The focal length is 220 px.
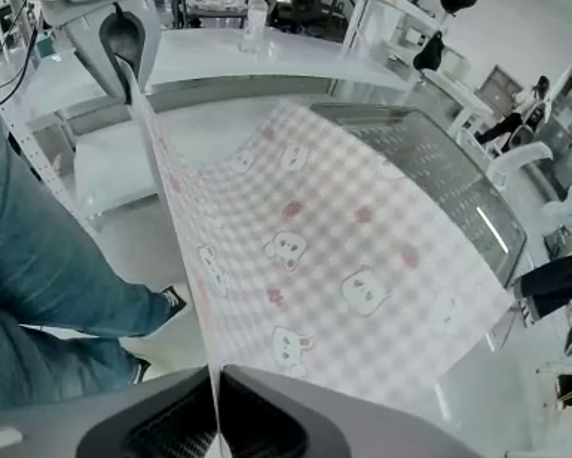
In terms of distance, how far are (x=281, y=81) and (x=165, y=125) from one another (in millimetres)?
905

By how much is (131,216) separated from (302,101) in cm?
137.8

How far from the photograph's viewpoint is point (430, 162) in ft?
1.99

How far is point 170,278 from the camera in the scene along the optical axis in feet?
2.77

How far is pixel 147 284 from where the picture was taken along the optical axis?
2.617ft

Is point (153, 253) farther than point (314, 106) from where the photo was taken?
Yes

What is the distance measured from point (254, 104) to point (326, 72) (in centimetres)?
63.8

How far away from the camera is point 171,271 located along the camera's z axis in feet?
2.83

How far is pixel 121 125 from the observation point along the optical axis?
3.426 feet

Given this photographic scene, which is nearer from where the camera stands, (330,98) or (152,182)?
(152,182)

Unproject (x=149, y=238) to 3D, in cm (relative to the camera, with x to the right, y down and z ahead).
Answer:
(-62.4, 3.3, 91.0)

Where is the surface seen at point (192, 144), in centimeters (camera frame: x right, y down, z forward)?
(-45.8, -44.2, 106.0)

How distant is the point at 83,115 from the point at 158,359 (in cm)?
137.7

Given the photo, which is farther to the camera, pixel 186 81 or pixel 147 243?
pixel 186 81

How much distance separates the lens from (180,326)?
756 mm

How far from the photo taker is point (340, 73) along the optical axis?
0.95 meters

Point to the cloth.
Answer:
(333, 241)

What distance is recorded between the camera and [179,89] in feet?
3.84
